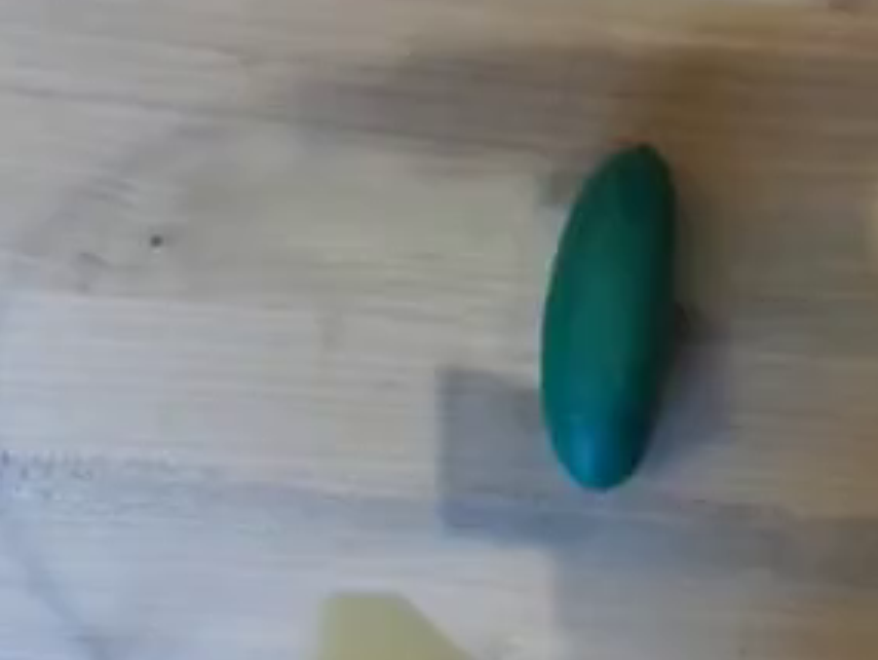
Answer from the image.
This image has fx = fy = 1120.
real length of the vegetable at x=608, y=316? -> The overall length of the vegetable at x=608, y=316 works out to 8.9 centimeters.
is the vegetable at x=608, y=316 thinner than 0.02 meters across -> no
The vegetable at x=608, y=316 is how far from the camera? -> Measured from the camera, the vegetable at x=608, y=316 is 28.6 centimeters away.
